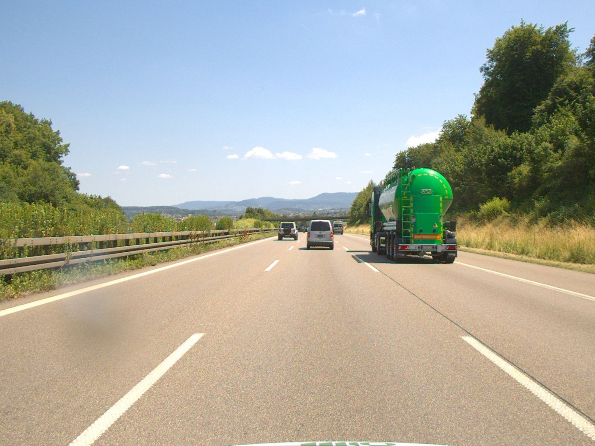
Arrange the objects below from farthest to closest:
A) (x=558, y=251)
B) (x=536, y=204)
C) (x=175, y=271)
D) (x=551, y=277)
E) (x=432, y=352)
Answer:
(x=536, y=204)
(x=558, y=251)
(x=175, y=271)
(x=551, y=277)
(x=432, y=352)

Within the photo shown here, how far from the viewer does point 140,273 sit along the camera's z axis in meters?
18.7

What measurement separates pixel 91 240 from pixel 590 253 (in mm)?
19839

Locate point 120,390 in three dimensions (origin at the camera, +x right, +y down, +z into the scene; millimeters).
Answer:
(-1591, 1432, 5453)

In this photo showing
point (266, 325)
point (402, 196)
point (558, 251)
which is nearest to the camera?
point (266, 325)

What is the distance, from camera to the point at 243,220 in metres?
68.9

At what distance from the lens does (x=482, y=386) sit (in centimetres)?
573

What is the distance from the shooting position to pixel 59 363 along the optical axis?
668cm

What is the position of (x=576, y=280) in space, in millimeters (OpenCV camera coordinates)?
(7871, 1540, 16685)

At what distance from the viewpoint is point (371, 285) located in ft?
49.8

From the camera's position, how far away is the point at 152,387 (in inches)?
224

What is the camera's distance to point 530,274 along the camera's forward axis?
1851 cm

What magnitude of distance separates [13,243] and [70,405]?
950cm

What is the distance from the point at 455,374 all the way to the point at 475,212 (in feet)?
169

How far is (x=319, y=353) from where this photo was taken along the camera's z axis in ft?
23.5

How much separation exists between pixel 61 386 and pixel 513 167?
49.5m

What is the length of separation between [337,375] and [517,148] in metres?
50.1

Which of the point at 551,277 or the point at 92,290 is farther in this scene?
the point at 551,277

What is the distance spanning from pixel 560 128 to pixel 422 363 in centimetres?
4056

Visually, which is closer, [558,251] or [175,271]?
[175,271]

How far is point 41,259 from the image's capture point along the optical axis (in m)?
14.4

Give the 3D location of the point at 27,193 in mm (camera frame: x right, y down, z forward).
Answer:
(-32888, -3440, 74281)

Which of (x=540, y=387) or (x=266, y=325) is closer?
(x=540, y=387)
